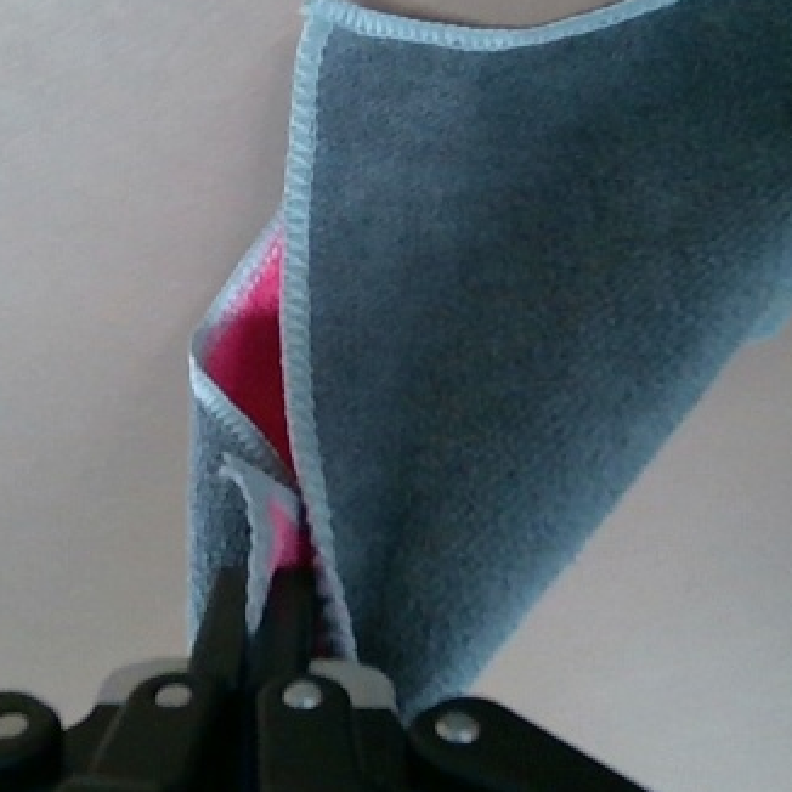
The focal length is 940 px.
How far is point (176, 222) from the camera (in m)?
0.260
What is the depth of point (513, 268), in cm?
23.7
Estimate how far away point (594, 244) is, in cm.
23.8
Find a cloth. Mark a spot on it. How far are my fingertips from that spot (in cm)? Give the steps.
Where the fingertips would meet: pixel (267, 625), depth ≈ 16.4 cm
Cloth: pixel (542, 224), depth ≈ 23.8 cm
Forward = object depth − fingertip depth = 23.8 − 16.4 = 7.4 cm
Right of the fingertips ≈ 6.5 cm
Down from the fingertips ≈ -7.5 cm
Total distance = √(forward² + right² + down²) = √(7.4² + 6.5² + (-7.5)²) = 12.4 cm
